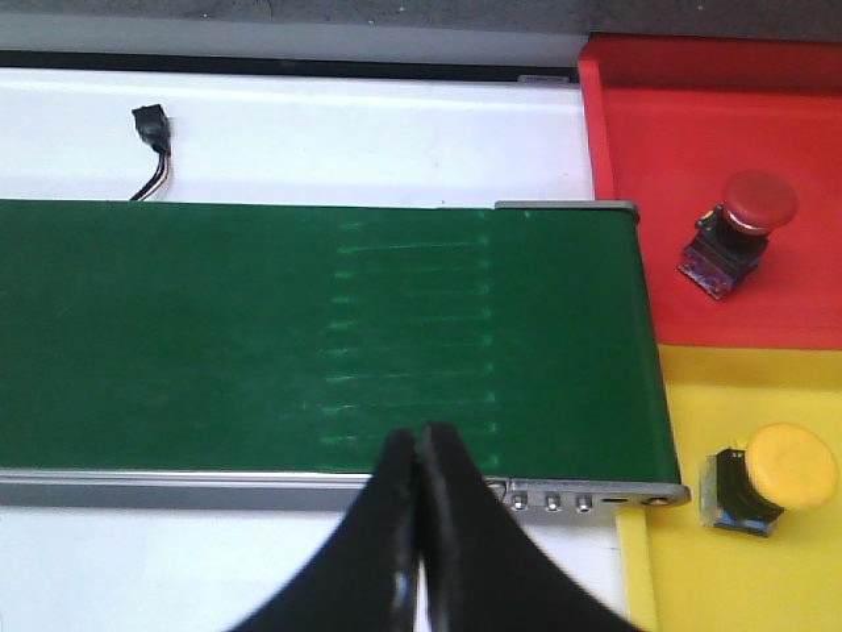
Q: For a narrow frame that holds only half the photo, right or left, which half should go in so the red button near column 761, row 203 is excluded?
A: left
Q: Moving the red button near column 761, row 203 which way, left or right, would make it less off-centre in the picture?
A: left
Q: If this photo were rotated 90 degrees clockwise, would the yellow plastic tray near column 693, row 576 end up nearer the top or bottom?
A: bottom
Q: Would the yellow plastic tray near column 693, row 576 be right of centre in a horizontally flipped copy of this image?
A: no
